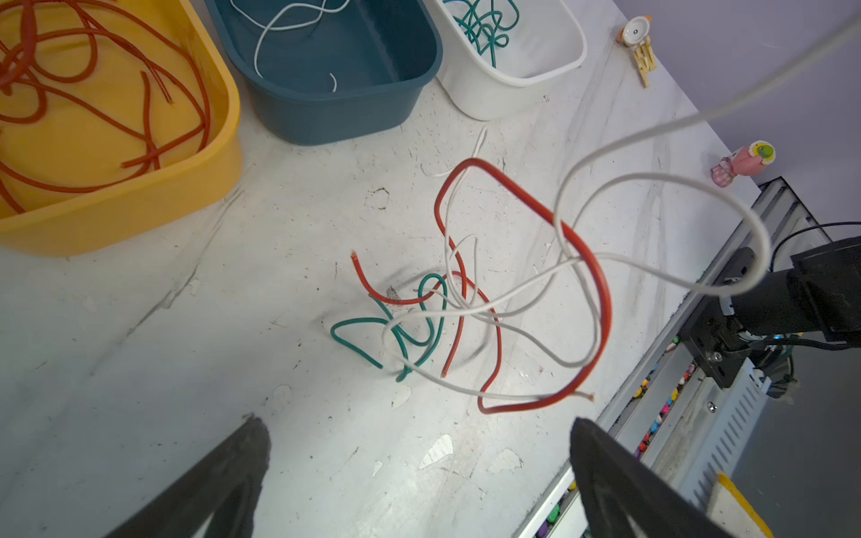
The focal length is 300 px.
Query: pointing at the yellow tray at (64, 150): required horizontal and vertical move
[A] left by 0.241 metres / down by 0.061 metres
[B] right by 0.241 metres / down by 0.061 metres
[C] right by 0.241 metres / up by 0.061 metres
[D] left by 0.241 metres / up by 0.061 metres
Result: D
Query: Is the tool tip left of the blue tray at (375, 43)?
[A] No
[B] Yes
Result: A
Query: Which way, up or down in the wrist camera picture, should the jaws move so they point straight at the blue tray at (375, 43)?
[A] up
[B] down
Result: A
Query: I'd like the distance from the camera to the yellow tray at (64, 150).
[A] 0.206 metres
[B] 0.103 metres
[C] 0.411 metres
[D] 0.821 metres
Result: A
